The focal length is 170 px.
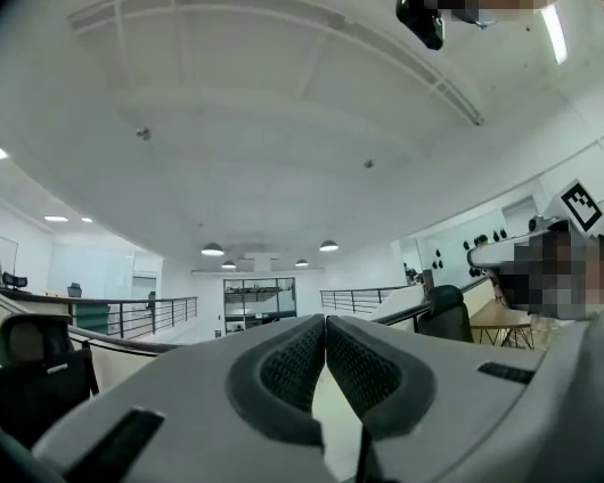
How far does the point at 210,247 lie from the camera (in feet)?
12.398

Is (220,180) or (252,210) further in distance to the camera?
(252,210)

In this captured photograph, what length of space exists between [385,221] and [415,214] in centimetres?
84.7

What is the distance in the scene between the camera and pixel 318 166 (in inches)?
125.53

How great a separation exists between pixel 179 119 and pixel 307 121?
6.224 feet

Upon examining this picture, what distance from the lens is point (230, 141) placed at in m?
2.467

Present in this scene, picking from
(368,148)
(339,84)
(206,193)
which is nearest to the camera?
(339,84)

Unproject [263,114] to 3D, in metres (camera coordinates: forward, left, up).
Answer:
(2.100, 0.585, 1.798)

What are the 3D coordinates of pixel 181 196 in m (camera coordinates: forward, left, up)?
(3.445, 2.715, 0.970)

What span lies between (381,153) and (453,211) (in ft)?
5.782

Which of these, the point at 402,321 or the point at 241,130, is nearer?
the point at 402,321

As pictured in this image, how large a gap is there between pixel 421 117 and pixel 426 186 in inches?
54.12

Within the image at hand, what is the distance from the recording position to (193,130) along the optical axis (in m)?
2.136

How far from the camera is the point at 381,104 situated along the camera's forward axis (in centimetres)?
191.6

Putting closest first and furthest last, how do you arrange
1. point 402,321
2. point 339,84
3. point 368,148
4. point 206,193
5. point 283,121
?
point 402,321, point 339,84, point 283,121, point 368,148, point 206,193

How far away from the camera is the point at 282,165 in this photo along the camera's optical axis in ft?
10.089

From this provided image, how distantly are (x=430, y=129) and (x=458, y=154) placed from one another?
0.712 m

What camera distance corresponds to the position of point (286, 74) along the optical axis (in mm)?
1579

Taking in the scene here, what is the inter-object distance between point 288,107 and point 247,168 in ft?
4.485

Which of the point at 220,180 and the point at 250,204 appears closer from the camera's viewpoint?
the point at 220,180

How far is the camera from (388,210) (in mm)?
3841

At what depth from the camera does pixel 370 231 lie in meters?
4.467

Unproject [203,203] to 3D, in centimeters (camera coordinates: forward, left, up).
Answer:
(378.1, 233.6, 87.2)
